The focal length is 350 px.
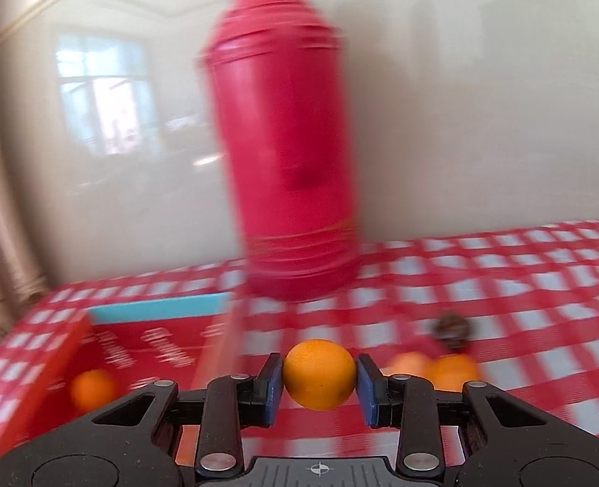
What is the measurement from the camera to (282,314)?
1.165 ft

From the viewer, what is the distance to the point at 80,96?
0.45m

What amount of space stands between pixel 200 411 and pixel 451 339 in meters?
0.23

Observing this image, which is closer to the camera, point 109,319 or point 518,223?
point 109,319

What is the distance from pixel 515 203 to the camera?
0.46 meters

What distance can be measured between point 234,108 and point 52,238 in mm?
486

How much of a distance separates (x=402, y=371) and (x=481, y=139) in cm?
37.0

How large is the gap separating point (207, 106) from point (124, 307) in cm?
29.2

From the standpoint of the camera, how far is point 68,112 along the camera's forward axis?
457 mm

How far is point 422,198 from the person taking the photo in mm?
476

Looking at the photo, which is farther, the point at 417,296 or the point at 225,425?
the point at 417,296

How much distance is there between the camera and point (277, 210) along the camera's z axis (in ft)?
1.12

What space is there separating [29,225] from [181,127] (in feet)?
1.29

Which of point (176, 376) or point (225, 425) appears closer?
point (225, 425)

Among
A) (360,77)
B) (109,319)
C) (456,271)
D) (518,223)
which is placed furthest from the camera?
(518,223)

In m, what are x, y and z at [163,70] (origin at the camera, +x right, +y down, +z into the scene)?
(-0.198, -0.253, 0.431)

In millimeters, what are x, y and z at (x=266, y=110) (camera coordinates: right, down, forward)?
(-31, -120, 297)

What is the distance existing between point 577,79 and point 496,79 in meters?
0.16

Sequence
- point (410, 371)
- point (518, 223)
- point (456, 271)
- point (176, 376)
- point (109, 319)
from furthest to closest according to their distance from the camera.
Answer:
1. point (518, 223)
2. point (456, 271)
3. point (109, 319)
4. point (176, 376)
5. point (410, 371)

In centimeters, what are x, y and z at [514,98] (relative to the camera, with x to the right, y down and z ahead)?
(30.4, -22.1, 40.2)

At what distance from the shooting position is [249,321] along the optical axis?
1.150 ft

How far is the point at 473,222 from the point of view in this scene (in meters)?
0.48

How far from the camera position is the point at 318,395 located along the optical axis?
0.400ft
